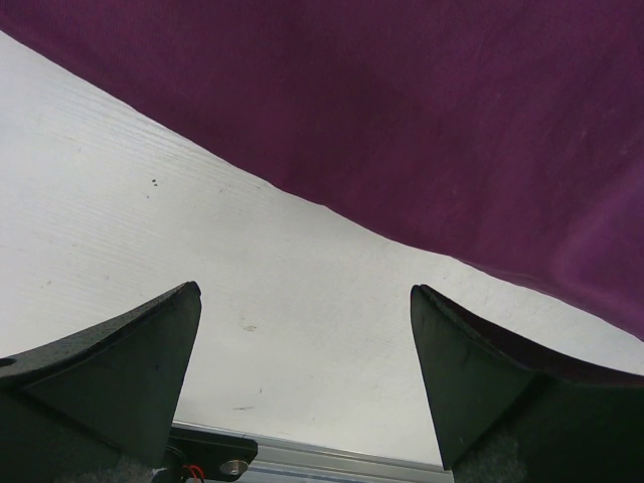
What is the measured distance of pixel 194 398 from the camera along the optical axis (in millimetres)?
351

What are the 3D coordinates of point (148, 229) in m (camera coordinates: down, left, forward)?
(-0.010, 0.109, 0.250)

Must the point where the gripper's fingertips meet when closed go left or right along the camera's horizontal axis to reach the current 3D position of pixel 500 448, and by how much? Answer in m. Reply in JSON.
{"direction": "right", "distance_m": 0.040}

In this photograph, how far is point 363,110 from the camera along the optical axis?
21.3cm

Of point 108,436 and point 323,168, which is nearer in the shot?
point 108,436

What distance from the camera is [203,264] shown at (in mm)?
270

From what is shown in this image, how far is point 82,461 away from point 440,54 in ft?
0.710

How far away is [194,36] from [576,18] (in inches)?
7.26

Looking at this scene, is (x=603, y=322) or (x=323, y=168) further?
(x=603, y=322)

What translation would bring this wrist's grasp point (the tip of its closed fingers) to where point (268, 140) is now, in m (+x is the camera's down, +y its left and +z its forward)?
(-0.074, 0.023, 0.065)

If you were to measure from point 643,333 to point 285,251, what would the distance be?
0.244 metres

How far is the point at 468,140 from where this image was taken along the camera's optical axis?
213mm

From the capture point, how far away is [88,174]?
0.225 m

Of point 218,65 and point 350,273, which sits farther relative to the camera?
point 350,273

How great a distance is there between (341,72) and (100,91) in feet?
0.409

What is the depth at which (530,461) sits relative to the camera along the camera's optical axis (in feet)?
0.219

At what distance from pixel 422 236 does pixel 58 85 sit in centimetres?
21.1

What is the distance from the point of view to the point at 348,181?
0.752ft

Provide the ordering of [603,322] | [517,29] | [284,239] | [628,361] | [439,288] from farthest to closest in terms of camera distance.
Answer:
[628,361]
[603,322]
[439,288]
[284,239]
[517,29]

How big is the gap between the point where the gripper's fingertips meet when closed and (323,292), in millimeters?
150

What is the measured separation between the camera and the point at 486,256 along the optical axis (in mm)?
223

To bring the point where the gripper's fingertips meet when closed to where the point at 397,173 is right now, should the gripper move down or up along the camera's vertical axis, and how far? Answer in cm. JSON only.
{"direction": "up", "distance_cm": 5.8}

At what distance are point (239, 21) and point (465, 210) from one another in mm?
151

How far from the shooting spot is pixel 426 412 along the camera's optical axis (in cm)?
40.9

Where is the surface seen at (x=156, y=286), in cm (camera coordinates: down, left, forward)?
(2.8, 11.4, 27.5)

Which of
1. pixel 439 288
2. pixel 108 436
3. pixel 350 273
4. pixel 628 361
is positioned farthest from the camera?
pixel 628 361

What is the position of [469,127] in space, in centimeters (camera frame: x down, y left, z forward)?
(-6.4, -8.0, 21.1)
